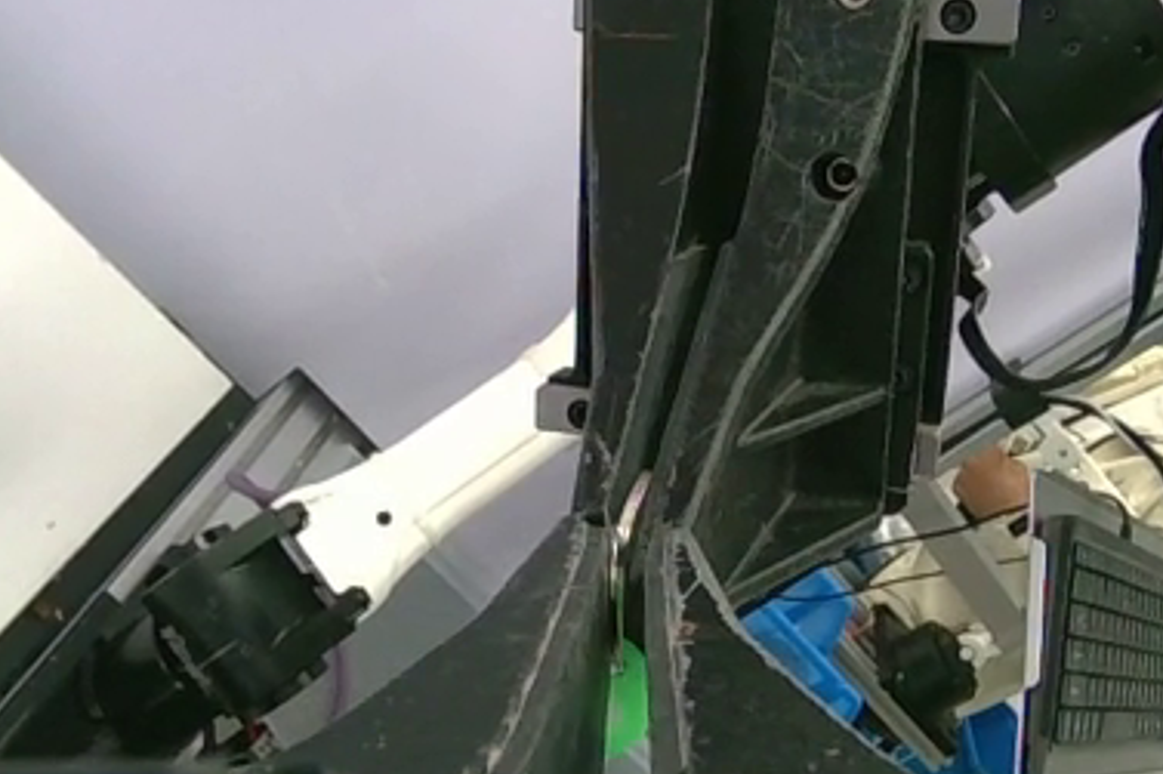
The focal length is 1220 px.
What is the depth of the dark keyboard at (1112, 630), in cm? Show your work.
True size ~ 12.4 cm
Opposite edges: (1105, 745), (1118, 536)
Size in the image = sqrt((1118 - 1105)**2 + (745 - 536)**2) = 209 px
Distance from the camera = focal length * true size / size in the image = 1220 * 12.4 / 209 = 72.4 cm
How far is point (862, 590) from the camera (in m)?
1.451
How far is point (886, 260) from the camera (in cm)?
20.6
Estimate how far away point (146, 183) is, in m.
0.780
